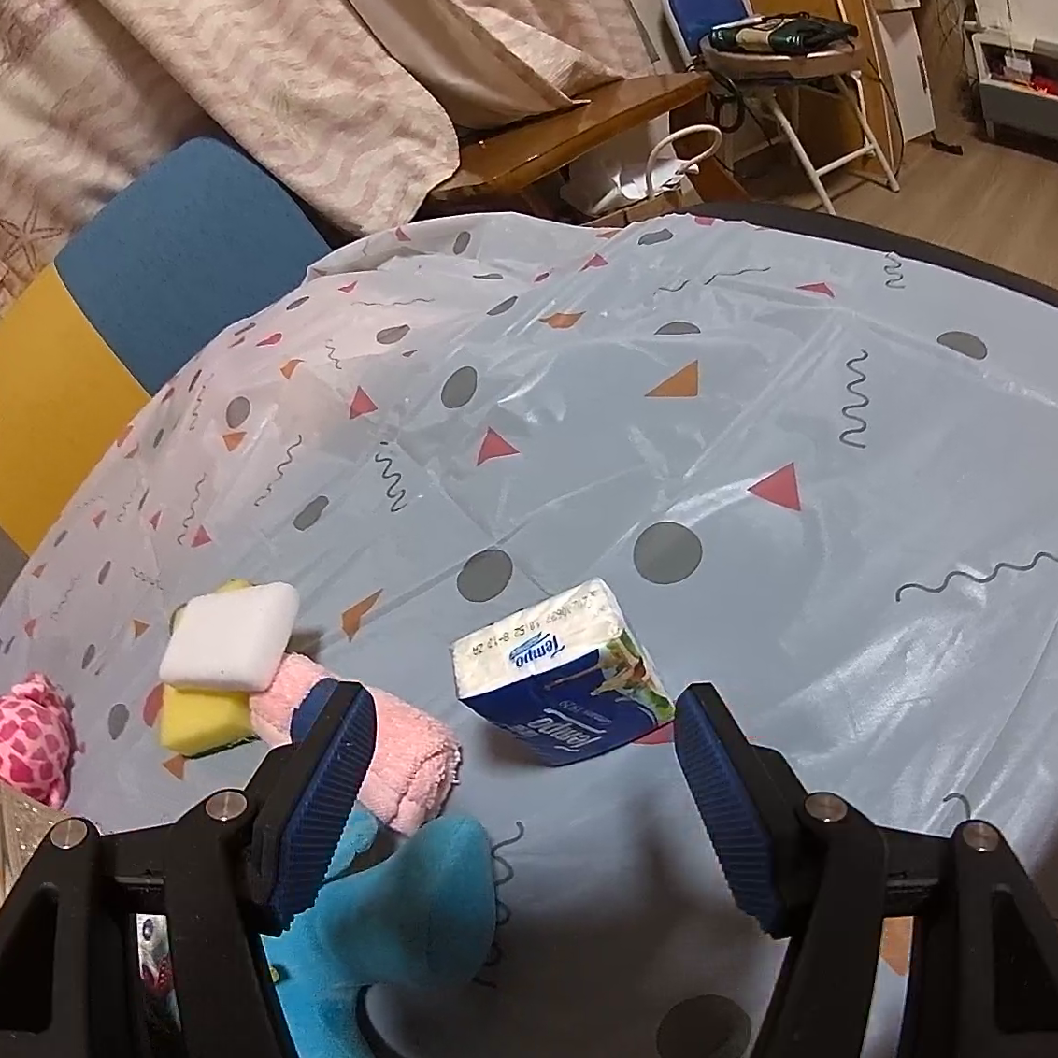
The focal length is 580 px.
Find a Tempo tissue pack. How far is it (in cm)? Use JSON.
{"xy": [567, 679], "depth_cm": 16.1}
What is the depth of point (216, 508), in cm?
43.8
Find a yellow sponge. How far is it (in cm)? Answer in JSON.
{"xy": [203, 721], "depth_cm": 27.5}
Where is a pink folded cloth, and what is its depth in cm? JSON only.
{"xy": [400, 748], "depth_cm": 20.9}
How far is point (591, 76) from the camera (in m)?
0.865
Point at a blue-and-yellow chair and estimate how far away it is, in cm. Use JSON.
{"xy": [142, 295], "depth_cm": 69.8}
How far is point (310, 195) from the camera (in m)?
0.764
